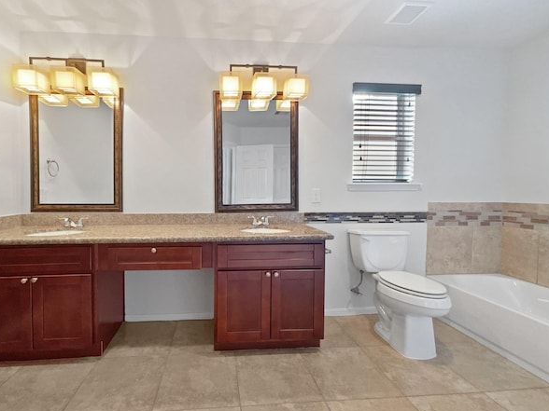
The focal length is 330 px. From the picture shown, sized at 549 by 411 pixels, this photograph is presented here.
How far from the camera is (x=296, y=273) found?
220 centimetres

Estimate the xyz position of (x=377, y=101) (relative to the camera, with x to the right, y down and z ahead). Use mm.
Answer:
(887, -899, 2862)

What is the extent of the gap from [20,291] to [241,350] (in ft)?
4.61

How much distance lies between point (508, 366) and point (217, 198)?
228 centimetres

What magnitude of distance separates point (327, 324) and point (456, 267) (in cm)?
129

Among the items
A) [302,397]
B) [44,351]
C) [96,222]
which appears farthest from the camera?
[96,222]

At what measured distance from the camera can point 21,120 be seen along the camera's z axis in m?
2.53

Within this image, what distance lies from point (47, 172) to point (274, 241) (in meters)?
1.86

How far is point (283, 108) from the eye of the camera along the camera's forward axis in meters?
2.73

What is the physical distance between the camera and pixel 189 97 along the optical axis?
2670 mm

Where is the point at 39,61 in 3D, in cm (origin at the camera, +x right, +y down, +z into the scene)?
(-178, -110, 255)

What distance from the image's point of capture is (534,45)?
2696mm

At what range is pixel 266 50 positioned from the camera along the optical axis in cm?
271

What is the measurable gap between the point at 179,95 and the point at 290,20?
1.02 metres

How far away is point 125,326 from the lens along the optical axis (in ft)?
8.62

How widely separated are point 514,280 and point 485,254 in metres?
0.30

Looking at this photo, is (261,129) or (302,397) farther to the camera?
(261,129)

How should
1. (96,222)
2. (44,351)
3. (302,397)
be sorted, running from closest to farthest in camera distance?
1. (302,397)
2. (44,351)
3. (96,222)

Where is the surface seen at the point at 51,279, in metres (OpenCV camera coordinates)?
(-1.35, 0.45, 2.04)

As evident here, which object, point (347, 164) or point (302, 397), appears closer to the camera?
point (302, 397)

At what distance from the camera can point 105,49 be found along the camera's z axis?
2588 millimetres

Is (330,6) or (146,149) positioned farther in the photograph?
(146,149)

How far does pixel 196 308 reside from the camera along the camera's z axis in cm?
277
